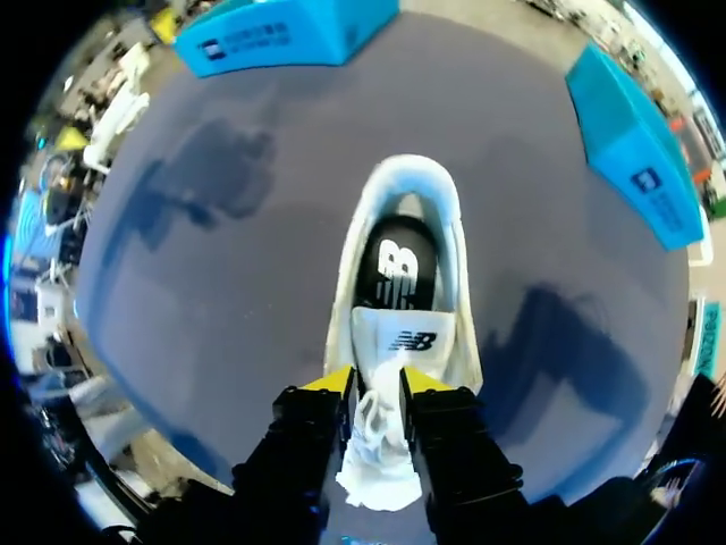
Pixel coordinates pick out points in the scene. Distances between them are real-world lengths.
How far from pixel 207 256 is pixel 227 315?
0.242 feet

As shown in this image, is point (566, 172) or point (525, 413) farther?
point (566, 172)

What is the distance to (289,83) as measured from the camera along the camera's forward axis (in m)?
0.245

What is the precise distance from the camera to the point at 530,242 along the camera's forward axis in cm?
22.2

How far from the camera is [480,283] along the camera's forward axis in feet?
0.716

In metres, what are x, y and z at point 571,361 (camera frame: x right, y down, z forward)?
(0.235, 0.101, 0.209)

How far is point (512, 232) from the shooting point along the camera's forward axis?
22.3 cm

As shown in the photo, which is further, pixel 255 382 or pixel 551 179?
pixel 551 179

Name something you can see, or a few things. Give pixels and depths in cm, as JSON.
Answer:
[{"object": "insole", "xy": [397, 267], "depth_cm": 17.8}]

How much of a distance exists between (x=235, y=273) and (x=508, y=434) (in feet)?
1.153

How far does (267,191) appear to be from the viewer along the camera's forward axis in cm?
22.7

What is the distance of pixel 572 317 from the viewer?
214 millimetres

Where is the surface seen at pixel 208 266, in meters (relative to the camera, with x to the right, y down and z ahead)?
(-0.192, -0.014, 0.219)

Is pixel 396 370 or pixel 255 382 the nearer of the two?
pixel 396 370

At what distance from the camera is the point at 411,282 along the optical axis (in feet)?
0.580

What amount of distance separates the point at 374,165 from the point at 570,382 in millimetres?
348

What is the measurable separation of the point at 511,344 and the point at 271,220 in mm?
277

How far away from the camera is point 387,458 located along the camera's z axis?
0.125 m
